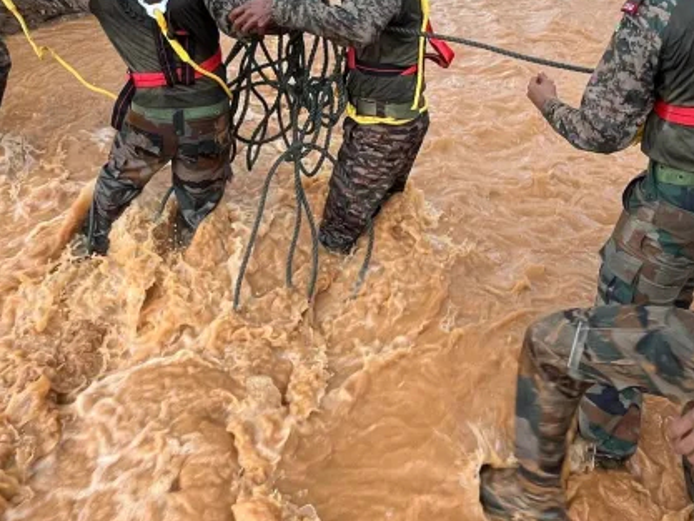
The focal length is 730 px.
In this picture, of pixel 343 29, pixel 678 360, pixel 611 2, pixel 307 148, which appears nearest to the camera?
pixel 678 360

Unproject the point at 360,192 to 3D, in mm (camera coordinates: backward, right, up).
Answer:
(-3696, 66, 367)

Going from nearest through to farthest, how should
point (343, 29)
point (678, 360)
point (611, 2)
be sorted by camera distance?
point (678, 360) < point (343, 29) < point (611, 2)

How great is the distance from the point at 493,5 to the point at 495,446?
5994mm

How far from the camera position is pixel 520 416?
2.52 m

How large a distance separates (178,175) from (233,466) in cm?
142

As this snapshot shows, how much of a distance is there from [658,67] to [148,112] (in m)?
2.18

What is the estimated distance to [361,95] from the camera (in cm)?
336

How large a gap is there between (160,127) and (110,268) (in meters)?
0.90

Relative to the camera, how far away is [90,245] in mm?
3832

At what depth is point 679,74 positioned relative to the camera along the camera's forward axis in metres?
2.27

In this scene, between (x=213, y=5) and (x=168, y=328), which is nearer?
(x=213, y=5)

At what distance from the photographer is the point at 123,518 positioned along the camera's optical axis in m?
2.84

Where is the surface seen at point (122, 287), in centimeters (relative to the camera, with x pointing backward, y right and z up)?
(-378, -114, -11)

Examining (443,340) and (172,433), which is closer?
(172,433)

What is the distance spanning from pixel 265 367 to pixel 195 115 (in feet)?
3.97

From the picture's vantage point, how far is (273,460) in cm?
309

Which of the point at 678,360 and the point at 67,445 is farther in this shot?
the point at 67,445

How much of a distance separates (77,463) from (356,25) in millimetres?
2070

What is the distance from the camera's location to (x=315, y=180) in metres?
4.70

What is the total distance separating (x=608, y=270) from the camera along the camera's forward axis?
2.74 m

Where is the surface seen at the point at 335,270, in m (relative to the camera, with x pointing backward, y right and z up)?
(-4.00, -0.06, -0.02)

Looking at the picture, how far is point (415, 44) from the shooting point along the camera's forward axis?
3.21 m
